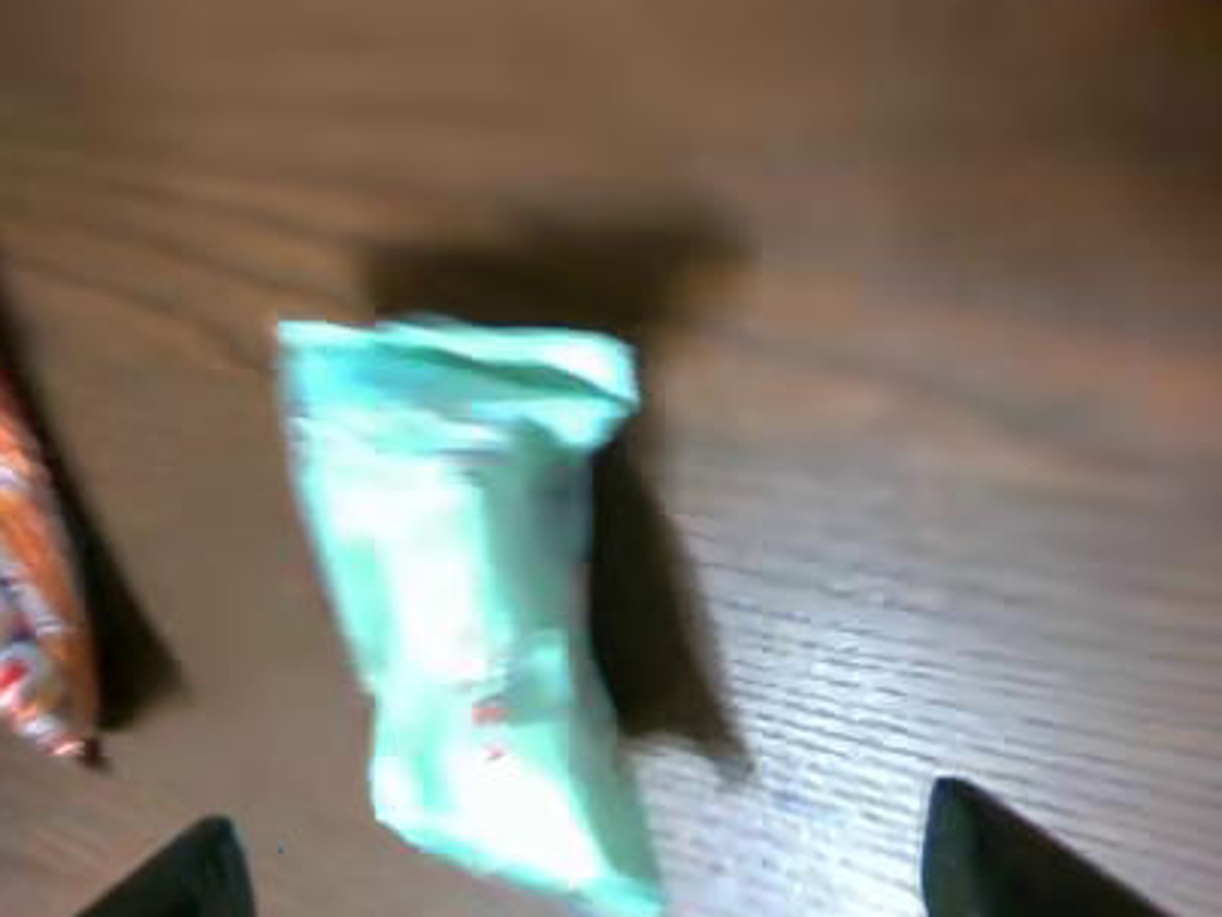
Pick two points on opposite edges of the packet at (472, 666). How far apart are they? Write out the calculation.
Real size: about 10.5 cm
Edge pixels: (456, 326), (482, 870)
Apparent size = sqrt((482 - 456)^2 + (870 - 326)^2) = 545 px
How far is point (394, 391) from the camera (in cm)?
17.3
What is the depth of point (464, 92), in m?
0.195
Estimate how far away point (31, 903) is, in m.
0.355
